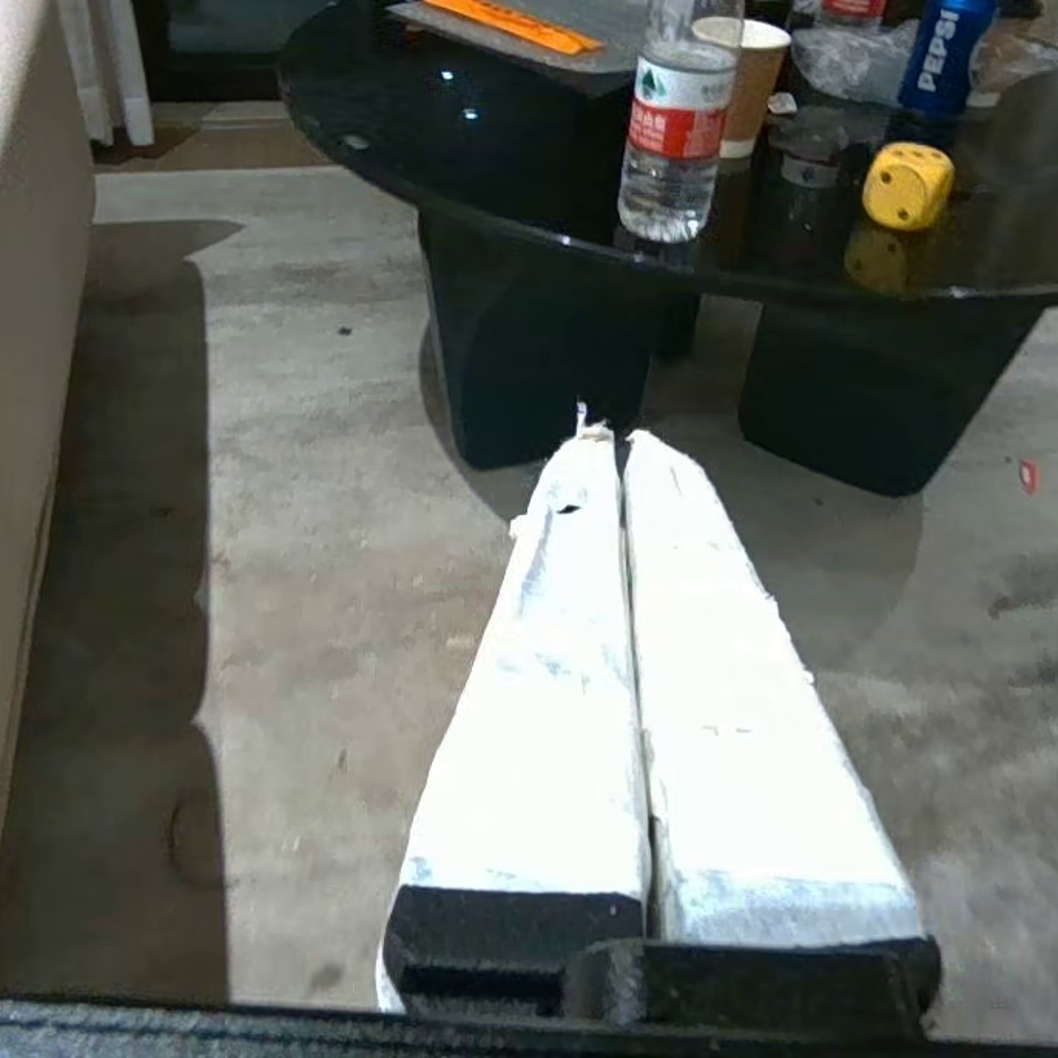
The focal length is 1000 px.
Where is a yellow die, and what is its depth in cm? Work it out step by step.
Location: (909, 181)
Edge pixels: (890, 228), (923, 145)
Size in pixels = sqrt((923 - 890)**2 + (228 - 145)**2) = 89 px
True size ~ 6.3 cm
Distance = focal length * true size / size in pixels = 1000 * 6.3 / 89 = 70.8 cm
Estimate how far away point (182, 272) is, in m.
1.503
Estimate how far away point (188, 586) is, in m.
1.019
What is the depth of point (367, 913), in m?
0.771
